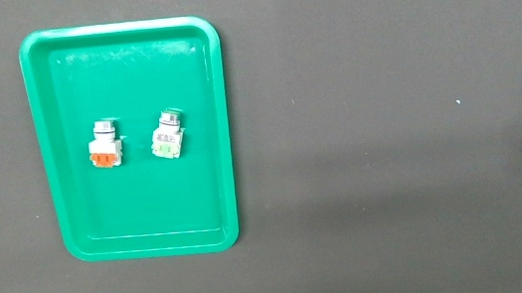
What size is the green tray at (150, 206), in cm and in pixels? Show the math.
True size: about 33.2 cm
Edges: (117, 24), (140, 257)
Apparent size = sqrt((140 - 117)^2 + (257 - 24)^2) = 234 px
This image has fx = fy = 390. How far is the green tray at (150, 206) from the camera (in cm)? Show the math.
Depth = focal length * true size / apparent size = 390 * 33.2 / 234 = 55.3 cm
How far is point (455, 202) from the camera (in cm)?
58.6
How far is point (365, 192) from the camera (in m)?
0.581
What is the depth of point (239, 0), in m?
0.504
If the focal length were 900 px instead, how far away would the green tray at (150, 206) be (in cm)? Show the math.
Depth = focal length * true size / apparent size = 900 * 33.2 / 234 = 127.7 cm
